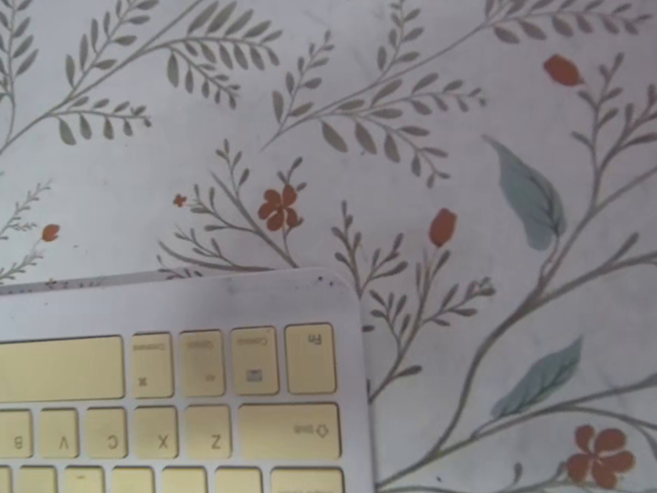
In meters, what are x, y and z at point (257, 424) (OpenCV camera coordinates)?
(-0.022, 0.051, 0.130)

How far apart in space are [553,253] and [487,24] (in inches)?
2.51

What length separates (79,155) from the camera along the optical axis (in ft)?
0.475

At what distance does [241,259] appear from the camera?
0.136m

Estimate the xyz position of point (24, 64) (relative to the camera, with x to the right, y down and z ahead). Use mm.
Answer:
(-109, -61, 151)

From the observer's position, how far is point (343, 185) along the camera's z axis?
0.136 metres

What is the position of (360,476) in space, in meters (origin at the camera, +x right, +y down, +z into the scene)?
(0.009, 0.062, 0.126)

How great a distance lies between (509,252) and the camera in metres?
0.130

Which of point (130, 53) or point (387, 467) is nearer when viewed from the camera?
point (387, 467)

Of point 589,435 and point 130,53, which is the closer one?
point 589,435

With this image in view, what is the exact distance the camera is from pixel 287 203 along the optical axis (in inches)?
5.38

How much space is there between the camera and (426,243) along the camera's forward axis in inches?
5.20

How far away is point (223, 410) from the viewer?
0.131m

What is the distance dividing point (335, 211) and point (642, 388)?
0.301 ft

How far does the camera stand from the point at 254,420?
13.0 cm

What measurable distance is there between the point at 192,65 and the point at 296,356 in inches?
3.69

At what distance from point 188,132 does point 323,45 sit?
49 millimetres

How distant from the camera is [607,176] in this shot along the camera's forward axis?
0.130 meters

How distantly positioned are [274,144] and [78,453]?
0.114 metres

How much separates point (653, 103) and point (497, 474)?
0.334 ft
